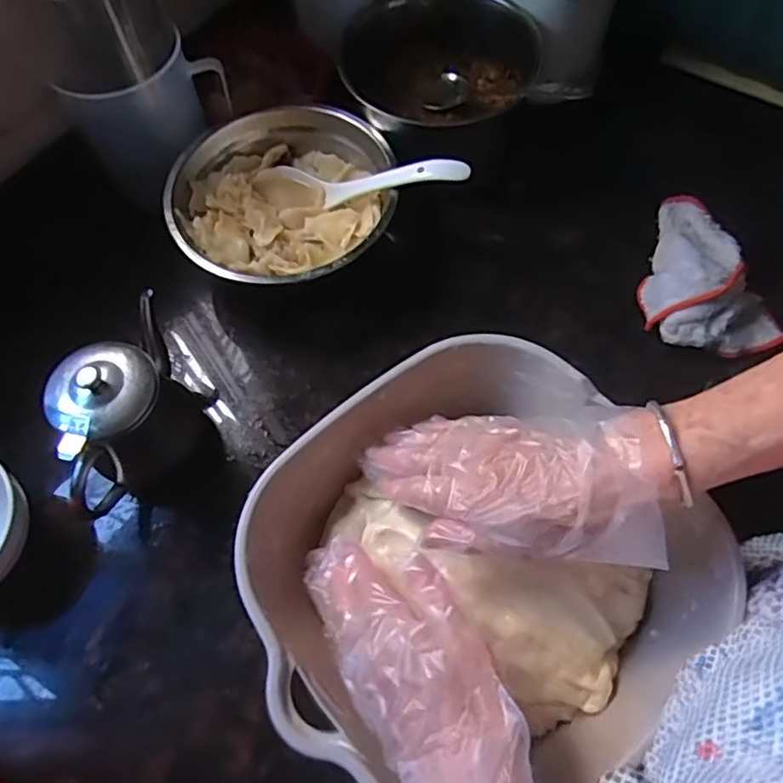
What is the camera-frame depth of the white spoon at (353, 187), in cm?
53.4
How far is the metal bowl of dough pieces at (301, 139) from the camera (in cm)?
54.6
